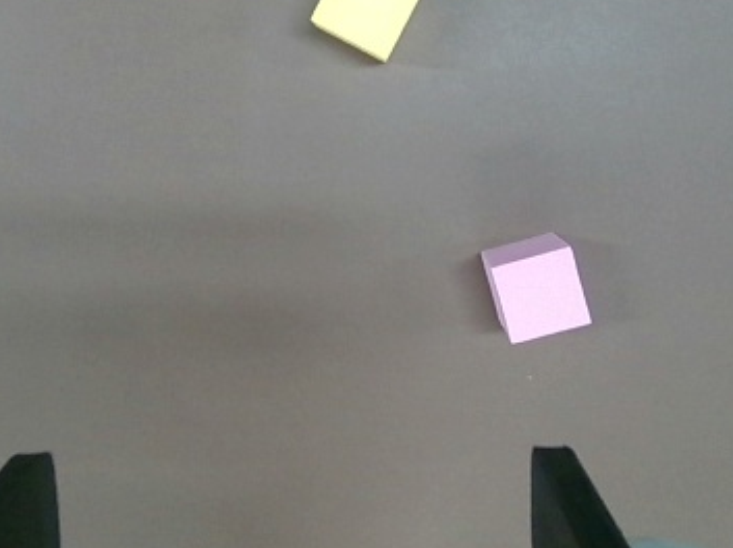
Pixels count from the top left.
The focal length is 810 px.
Operator: how wide the pink block @ (534,272) is?
Robot: about 0.061 metres
